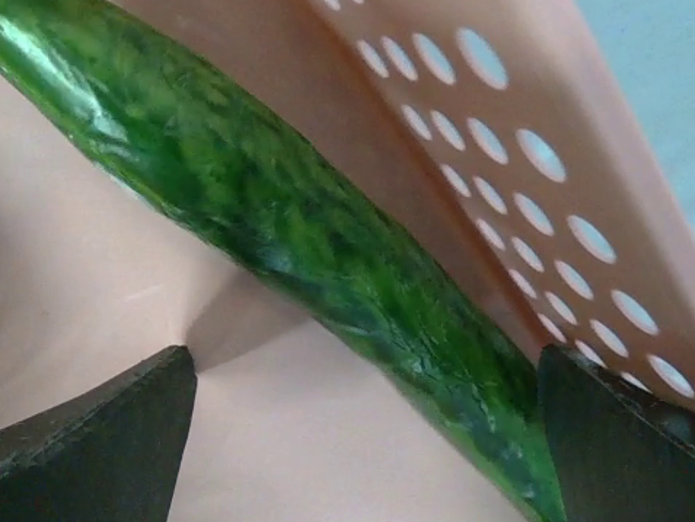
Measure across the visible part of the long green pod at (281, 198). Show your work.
Real size ≈ 2.4 cm
Endpoints: (232, 256), (319, 155)
Size in pixels = sqrt((319 - 232)^2 + (256 - 155)^2) = 133 px
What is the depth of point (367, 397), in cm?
16.8
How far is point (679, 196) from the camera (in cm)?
16.9
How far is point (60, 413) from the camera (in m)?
0.10
